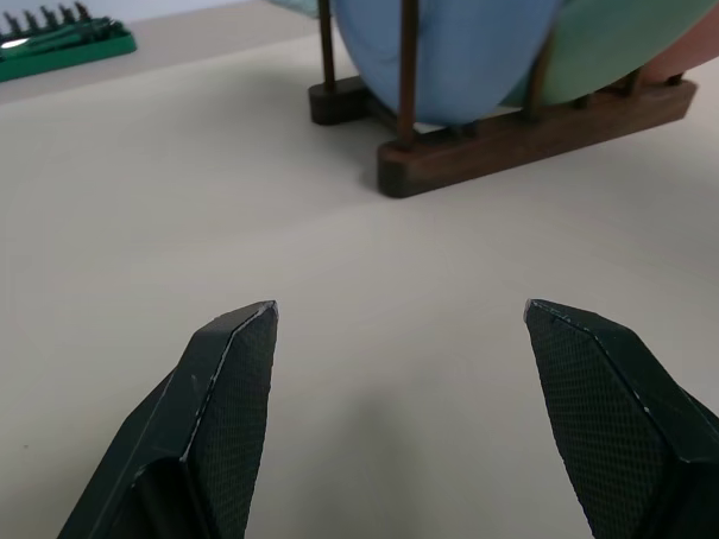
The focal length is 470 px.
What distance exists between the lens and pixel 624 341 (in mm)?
74

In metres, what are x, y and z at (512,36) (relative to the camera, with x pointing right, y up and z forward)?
(0.060, 0.092, 0.184)

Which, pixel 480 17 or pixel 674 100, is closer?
pixel 480 17

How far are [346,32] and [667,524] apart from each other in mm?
252

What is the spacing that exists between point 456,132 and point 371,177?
0.05 metres

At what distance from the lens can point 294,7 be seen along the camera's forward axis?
57.8 centimetres

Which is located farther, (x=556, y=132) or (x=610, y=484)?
(x=556, y=132)

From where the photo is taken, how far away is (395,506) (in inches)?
4.37

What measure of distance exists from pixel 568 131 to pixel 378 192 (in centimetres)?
11.5

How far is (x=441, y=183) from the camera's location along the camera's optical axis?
0.795 ft

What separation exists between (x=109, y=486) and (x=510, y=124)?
0.25 meters

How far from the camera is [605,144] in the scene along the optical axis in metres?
0.27

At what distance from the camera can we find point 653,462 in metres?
0.06

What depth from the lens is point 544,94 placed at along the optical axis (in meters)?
0.25

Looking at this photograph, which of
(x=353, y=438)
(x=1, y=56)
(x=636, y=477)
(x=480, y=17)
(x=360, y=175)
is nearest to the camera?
(x=636, y=477)

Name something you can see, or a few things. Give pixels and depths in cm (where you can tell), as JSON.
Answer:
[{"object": "rack", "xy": [538, 127], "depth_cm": 25.2}, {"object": "green plate", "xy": [632, 30]}]

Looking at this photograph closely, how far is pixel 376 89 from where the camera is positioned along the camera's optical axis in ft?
0.83

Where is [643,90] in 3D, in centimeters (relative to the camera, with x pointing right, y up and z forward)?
(17.0, 10.7, 27.8)
